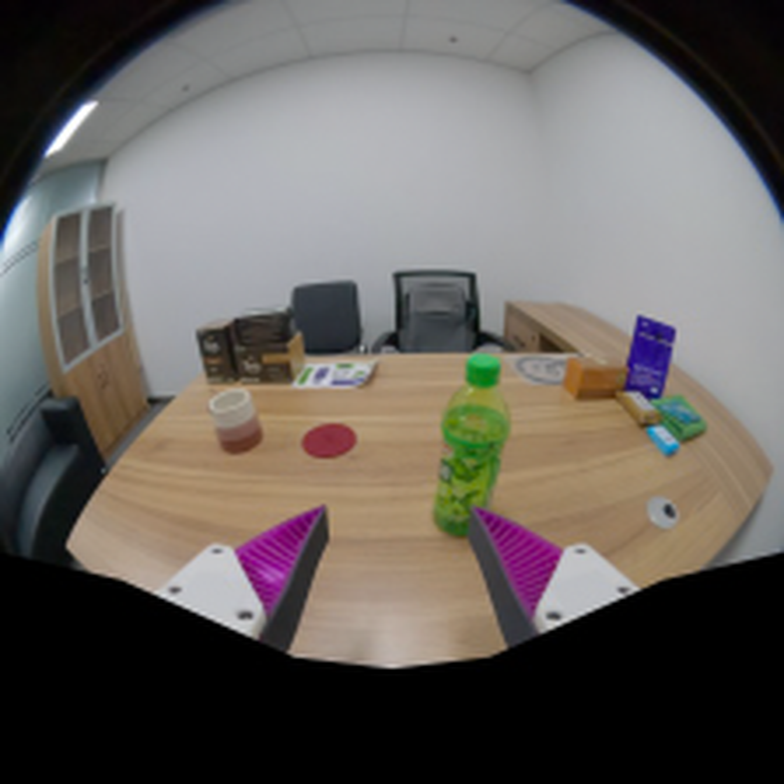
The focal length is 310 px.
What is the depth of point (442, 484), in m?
0.293
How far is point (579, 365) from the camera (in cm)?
54.7
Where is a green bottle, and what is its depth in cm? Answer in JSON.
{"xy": [474, 425], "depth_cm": 24.8}
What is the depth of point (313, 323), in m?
1.579
